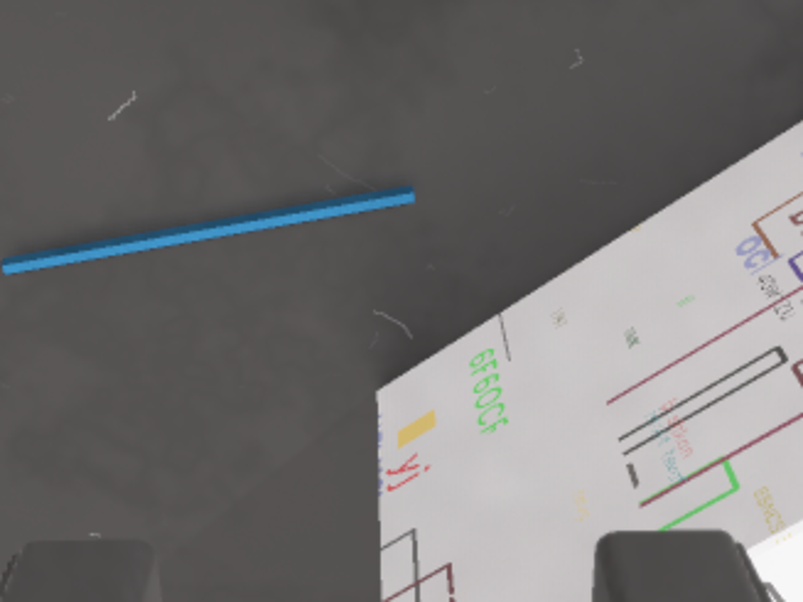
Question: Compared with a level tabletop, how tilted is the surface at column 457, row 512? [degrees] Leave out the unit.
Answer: 90

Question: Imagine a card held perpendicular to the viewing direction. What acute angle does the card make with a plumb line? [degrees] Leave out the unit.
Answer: 62

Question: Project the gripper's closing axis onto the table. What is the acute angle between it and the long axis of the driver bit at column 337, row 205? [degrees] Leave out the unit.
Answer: 10

